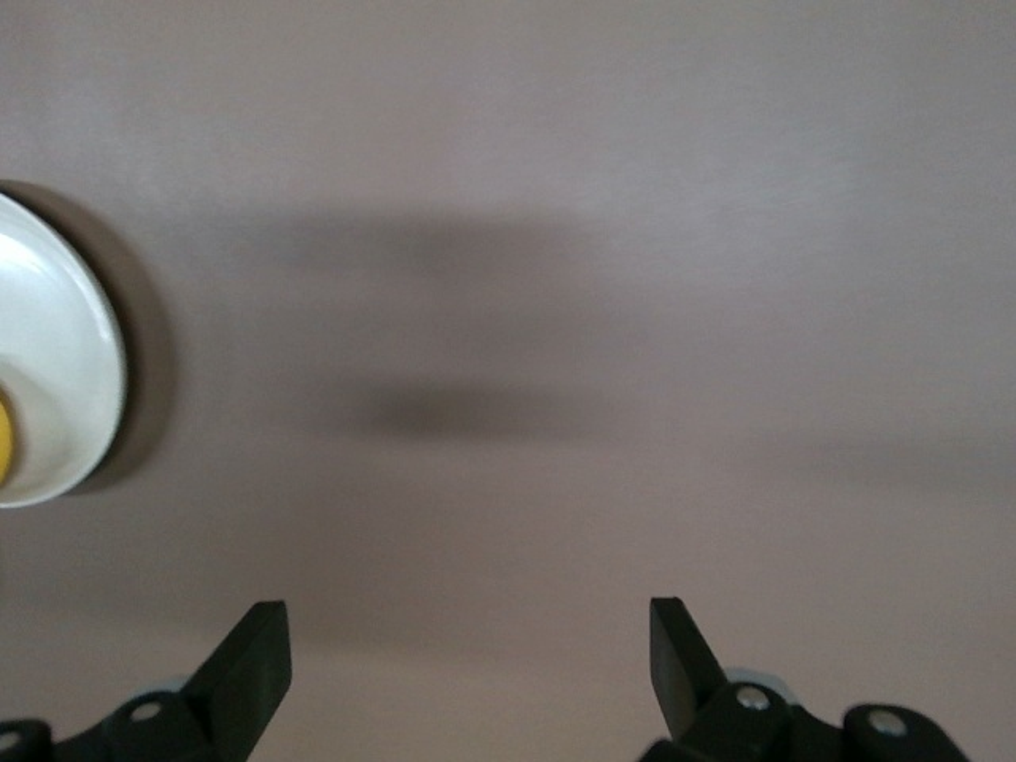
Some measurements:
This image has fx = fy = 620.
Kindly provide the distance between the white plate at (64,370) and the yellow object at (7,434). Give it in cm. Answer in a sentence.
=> The yellow object at (7,434) lies at a distance from the white plate at (64,370) of about 5.2 centimetres.
